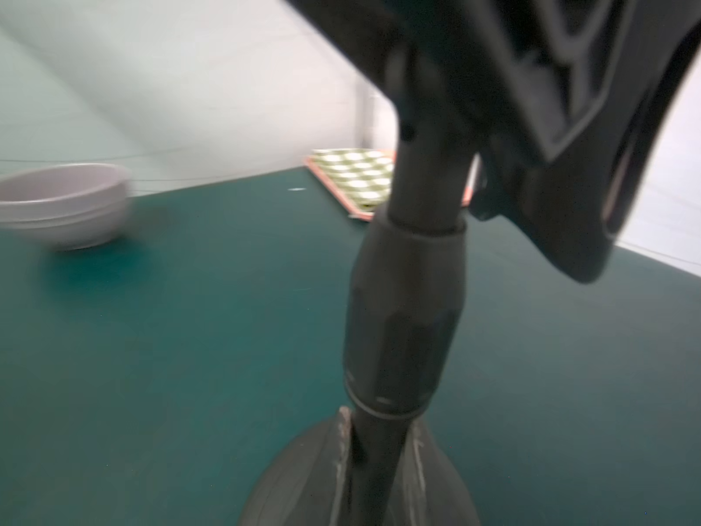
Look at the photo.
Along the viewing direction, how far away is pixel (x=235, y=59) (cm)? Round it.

Somewhere near 53 cm.

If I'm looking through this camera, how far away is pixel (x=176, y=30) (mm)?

The depth is 467 mm.

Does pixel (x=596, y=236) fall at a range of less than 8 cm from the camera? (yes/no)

Yes.

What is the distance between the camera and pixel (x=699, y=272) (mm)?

Its depth is about 339 mm.

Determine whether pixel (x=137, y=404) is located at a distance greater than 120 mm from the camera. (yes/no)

Yes.

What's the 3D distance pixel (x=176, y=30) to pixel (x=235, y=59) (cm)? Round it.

The distance is about 9 cm.

